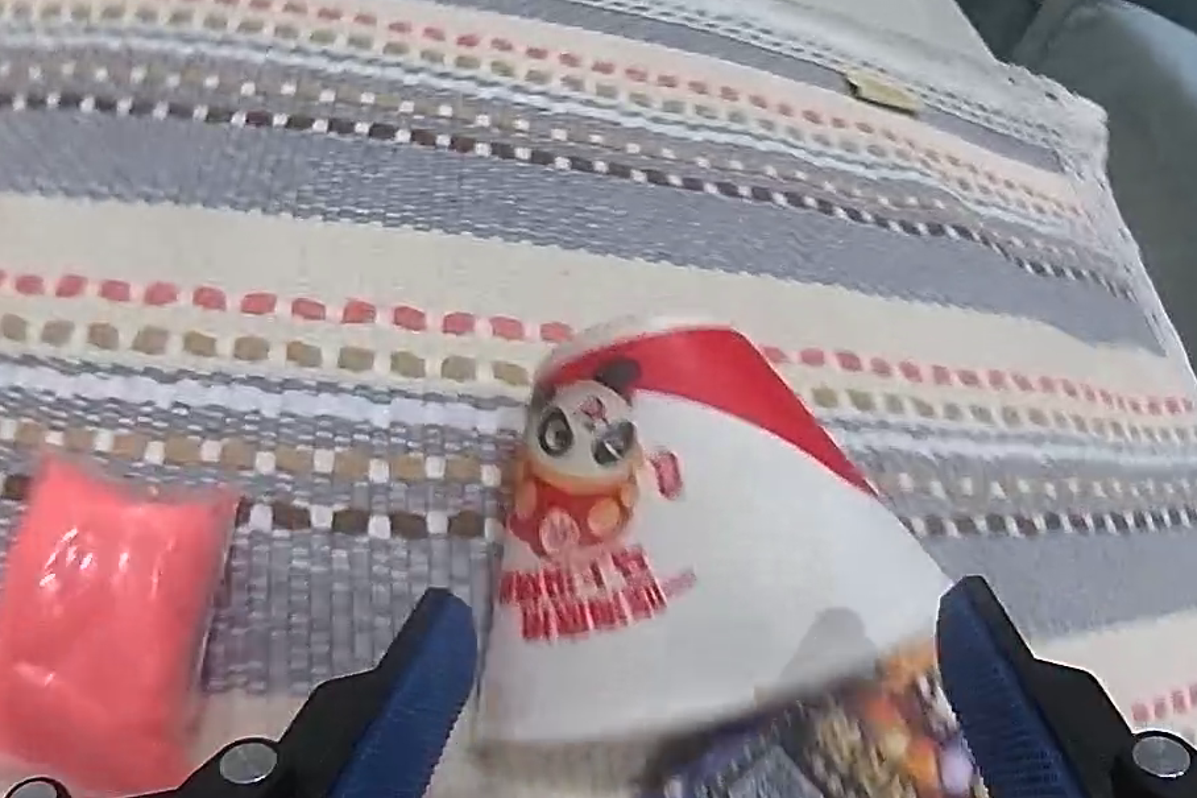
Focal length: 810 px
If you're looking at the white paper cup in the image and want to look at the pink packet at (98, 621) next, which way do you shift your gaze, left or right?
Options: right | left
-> left
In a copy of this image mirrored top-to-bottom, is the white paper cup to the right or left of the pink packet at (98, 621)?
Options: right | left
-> right
